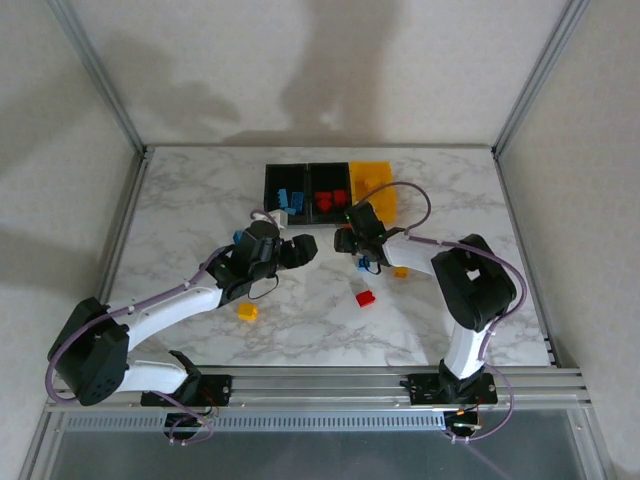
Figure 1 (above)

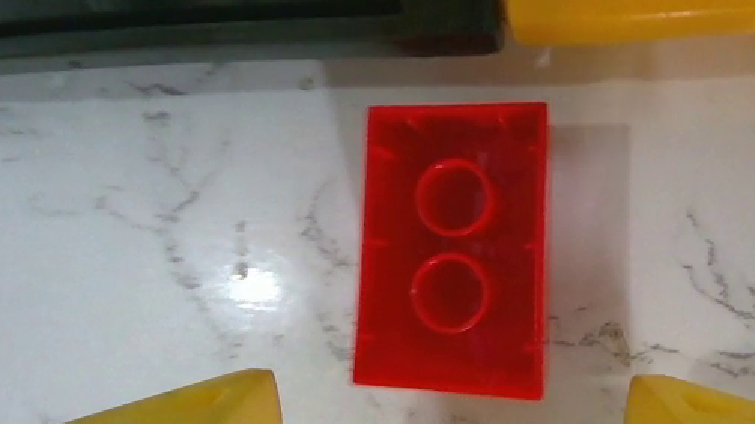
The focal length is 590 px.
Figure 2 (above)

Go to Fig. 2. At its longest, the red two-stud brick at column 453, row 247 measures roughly 1.9 inches.
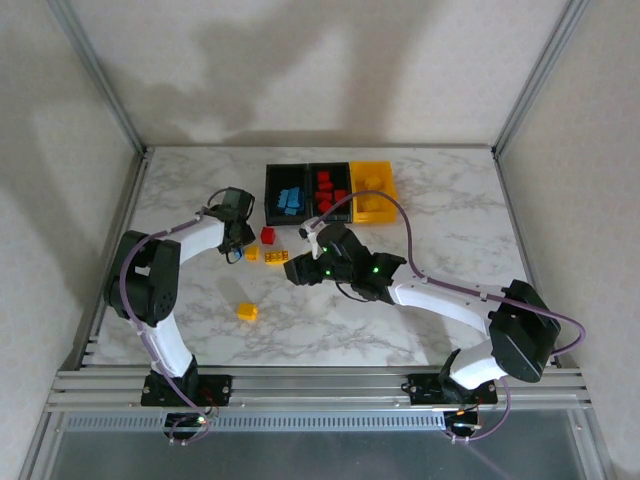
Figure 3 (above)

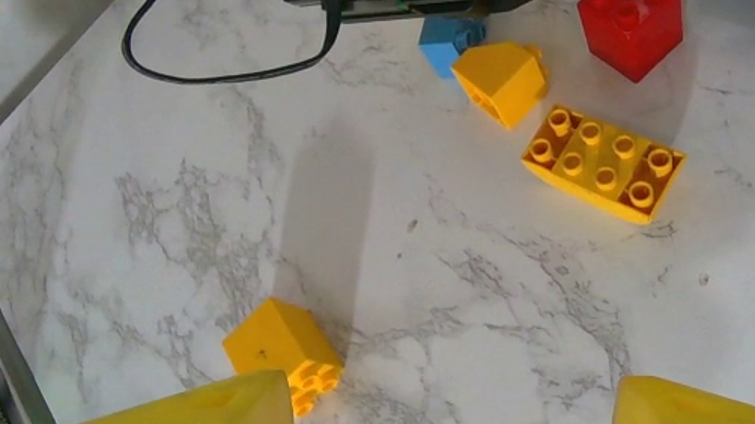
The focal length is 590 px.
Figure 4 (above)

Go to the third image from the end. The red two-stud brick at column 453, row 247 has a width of 1.2 inches.
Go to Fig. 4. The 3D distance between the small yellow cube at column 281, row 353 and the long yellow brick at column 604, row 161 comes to 6.3 inches.
